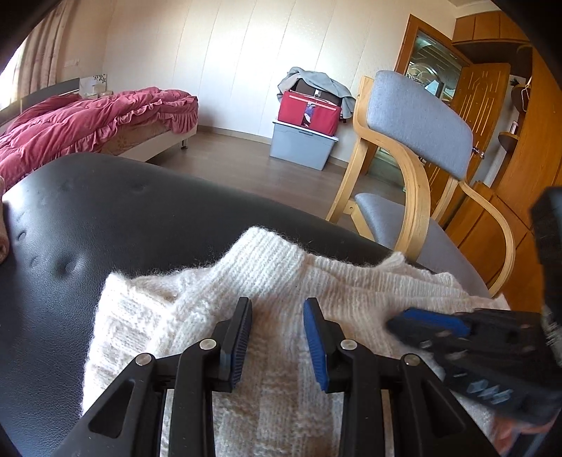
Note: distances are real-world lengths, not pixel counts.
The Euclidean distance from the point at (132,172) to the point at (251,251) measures 9.8 inches.
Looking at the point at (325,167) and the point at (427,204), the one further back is the point at (325,167).
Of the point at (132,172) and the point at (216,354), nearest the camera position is the point at (216,354).
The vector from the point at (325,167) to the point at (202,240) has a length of 80.0 inches.
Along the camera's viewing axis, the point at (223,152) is 68.4 inches out.
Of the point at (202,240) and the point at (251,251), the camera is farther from the point at (202,240).
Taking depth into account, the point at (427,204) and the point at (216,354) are 12.3 inches apart.
